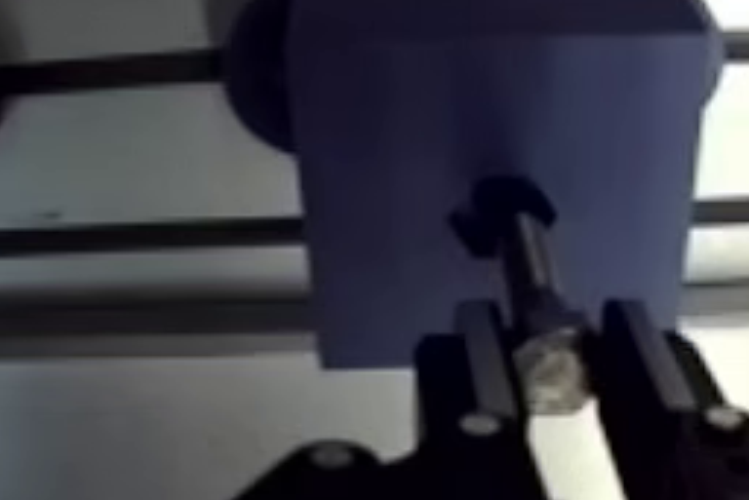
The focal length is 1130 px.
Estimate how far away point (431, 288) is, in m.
0.218
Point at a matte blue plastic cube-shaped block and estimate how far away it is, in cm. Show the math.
Pixel: (501, 39)
Endpoints: (297, 149), (706, 97)
Size in pixels = sqrt((706 - 297)^2 + (149 - 97)^2) = 412 px
Real size ≈ 7.4 cm
Distance from the camera = focal length * real size / size in pixels = 1130 * 7.4 / 412 = 20.3 cm
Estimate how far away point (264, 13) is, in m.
0.258
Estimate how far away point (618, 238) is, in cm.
21.1
